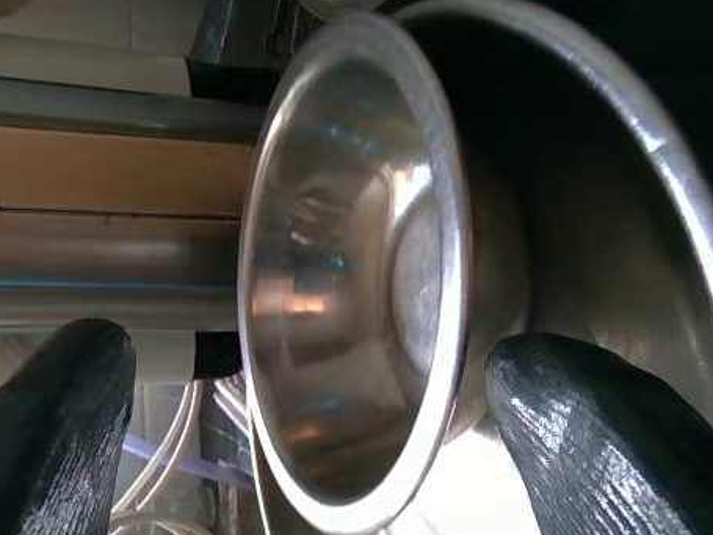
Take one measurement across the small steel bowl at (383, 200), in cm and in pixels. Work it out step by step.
Real span ≈ 9.2 cm
Edge pixels: (383, 19), (383, 524)
Span in pixels = 524 - 19 = 505 px
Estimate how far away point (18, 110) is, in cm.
25.1
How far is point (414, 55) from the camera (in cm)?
10.3
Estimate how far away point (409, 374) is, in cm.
15.8
